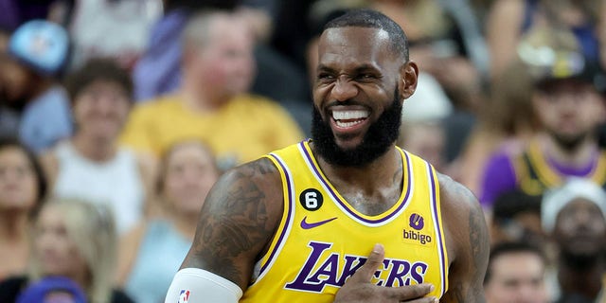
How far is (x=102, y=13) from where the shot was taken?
19.4 m

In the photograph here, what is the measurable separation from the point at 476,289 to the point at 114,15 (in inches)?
411

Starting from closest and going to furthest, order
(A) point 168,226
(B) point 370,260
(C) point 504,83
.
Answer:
(B) point 370,260
(A) point 168,226
(C) point 504,83

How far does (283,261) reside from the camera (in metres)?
8.45

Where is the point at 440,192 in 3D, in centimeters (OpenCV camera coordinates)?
(51, 15, 922)

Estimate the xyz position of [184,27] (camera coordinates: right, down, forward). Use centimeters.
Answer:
(-89, -92, 1841)

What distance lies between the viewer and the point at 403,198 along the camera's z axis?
29.5 ft

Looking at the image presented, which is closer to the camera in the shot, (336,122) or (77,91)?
(336,122)

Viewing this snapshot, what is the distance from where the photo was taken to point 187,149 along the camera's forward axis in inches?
627

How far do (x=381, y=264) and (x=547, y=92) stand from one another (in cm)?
934

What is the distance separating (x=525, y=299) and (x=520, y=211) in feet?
5.93

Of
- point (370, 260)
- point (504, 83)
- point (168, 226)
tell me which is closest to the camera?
point (370, 260)

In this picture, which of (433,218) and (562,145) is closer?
(433,218)

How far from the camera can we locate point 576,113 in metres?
17.6

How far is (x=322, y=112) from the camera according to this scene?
872 cm

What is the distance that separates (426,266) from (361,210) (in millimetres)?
314

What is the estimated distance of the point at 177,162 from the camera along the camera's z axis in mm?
15898

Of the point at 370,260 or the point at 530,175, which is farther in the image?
the point at 530,175

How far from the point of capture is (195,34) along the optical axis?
17500 millimetres

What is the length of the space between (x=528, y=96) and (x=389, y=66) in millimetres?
9722

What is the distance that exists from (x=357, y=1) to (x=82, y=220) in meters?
5.53

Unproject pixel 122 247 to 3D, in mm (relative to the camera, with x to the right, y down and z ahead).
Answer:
(-1168, 622, 16000)

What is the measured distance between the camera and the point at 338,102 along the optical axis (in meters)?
8.55
